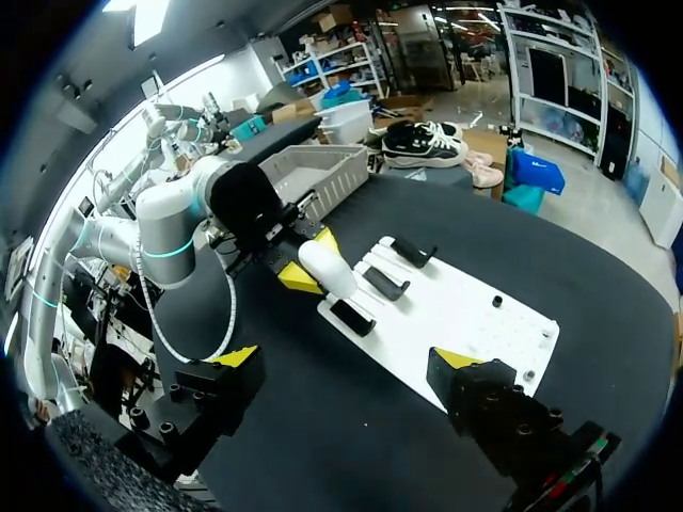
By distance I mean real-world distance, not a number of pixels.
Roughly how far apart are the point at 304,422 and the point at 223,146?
5.352ft

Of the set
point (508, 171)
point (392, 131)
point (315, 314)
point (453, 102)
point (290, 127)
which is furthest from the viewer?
point (453, 102)

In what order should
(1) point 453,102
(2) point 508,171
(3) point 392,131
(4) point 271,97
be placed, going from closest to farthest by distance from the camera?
(3) point 392,131 → (2) point 508,171 → (1) point 453,102 → (4) point 271,97

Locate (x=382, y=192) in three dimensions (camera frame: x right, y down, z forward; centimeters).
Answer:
(7.7, -15.9, 45.2)

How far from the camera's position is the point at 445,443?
0.165m

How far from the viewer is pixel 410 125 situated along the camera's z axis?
662mm

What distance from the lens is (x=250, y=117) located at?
3307 millimetres

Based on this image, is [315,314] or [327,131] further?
[327,131]

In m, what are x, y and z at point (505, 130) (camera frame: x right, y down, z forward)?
(1.085, -0.938, 1.034)

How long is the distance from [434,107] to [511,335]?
3.838 meters

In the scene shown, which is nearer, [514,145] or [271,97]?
[514,145]

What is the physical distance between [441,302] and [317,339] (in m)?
0.169

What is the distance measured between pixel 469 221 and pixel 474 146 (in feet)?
2.914

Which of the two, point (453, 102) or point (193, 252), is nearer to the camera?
point (193, 252)

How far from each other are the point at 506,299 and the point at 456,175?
0.525m

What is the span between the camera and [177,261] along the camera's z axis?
0.293 m

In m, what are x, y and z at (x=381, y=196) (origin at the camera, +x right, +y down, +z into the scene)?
(0.072, -0.146, 0.443)

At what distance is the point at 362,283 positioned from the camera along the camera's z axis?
31.6 cm

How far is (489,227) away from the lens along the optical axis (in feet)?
1.016

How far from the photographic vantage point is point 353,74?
260.6cm

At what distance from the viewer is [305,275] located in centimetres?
18.7

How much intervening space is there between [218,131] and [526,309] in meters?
1.614

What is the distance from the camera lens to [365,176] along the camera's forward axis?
1.620 ft
